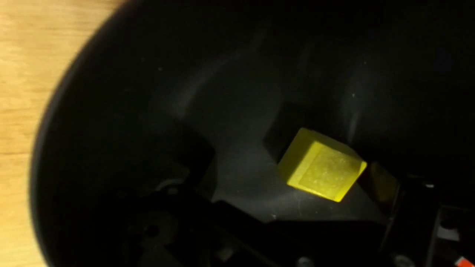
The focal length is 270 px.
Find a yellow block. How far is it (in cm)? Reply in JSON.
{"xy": [322, 167], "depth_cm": 14.1}
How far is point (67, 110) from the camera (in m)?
0.072
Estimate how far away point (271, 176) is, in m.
0.165
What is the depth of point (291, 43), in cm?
12.7
